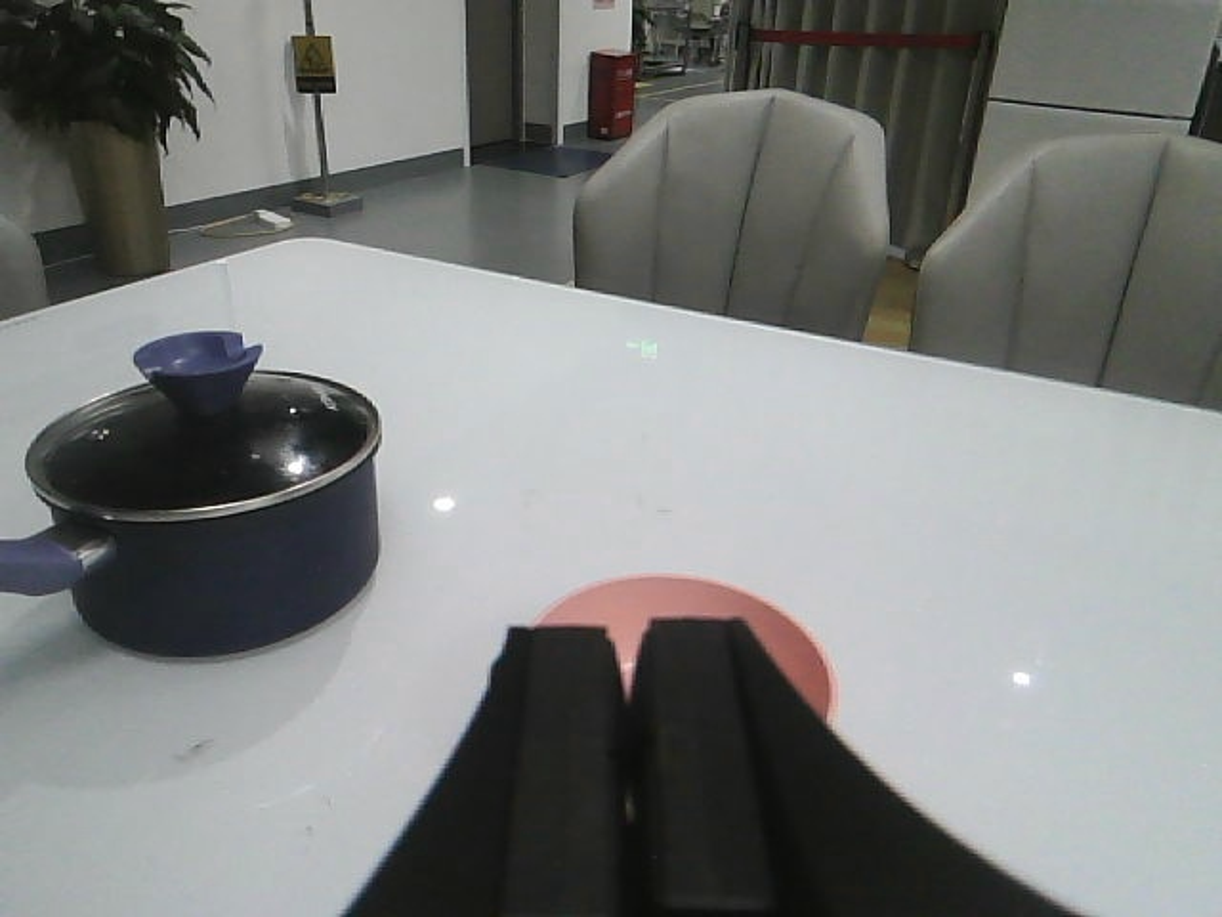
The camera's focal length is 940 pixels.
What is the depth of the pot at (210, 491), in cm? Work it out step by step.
Actual span: about 18.0 cm
Opposite edges: (47, 428), (367, 577)
Span in pixels = sqrt((367 - 47)^2 + (577 - 428)^2) = 353 px
Distance from the camera = focal length * actual span / span in pixels = 940 * 18.0 / 353 = 47.9 cm
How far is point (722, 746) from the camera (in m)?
0.092
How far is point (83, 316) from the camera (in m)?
0.911
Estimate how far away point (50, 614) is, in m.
0.507
